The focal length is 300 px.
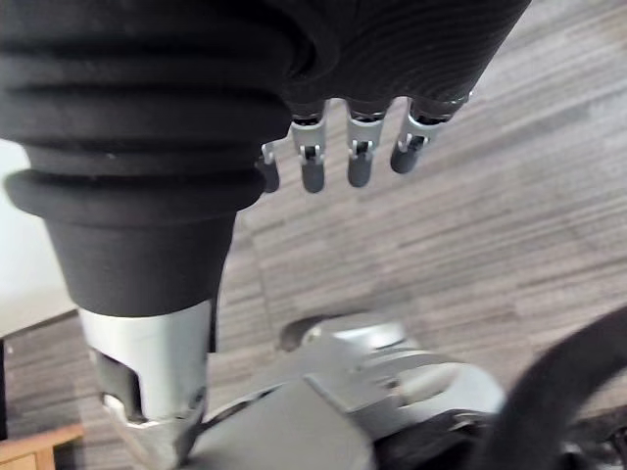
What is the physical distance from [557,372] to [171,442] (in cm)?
12.1

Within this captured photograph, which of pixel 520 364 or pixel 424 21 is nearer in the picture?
pixel 424 21

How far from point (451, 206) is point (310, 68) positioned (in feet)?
1.854

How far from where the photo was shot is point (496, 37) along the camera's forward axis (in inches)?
2.73

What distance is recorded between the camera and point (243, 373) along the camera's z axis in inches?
25.25

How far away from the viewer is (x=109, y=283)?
2.12 inches

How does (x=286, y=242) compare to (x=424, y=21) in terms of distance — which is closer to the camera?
(x=424, y=21)

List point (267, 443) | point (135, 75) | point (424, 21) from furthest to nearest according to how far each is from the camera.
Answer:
point (267, 443) → point (424, 21) → point (135, 75)

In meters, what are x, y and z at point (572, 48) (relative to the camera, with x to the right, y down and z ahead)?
(0.480, -0.354, 0.518)

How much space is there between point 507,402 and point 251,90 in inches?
3.08

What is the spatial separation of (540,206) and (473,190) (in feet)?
0.358

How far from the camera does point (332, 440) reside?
0.132 meters

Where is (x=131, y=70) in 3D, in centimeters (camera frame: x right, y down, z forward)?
(-2.4, -2.4, 4.0)

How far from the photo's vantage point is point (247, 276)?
673 mm

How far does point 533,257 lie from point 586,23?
1.428 ft

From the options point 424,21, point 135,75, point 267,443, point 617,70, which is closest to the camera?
point 135,75

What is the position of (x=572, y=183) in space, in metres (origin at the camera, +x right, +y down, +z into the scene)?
(0.459, -0.107, 0.505)

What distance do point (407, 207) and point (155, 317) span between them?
1.897 feet

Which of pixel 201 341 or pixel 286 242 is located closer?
pixel 201 341

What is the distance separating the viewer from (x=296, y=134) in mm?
136

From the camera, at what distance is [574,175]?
1.657 feet

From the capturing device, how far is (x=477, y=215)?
543mm

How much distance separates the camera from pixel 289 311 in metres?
0.632
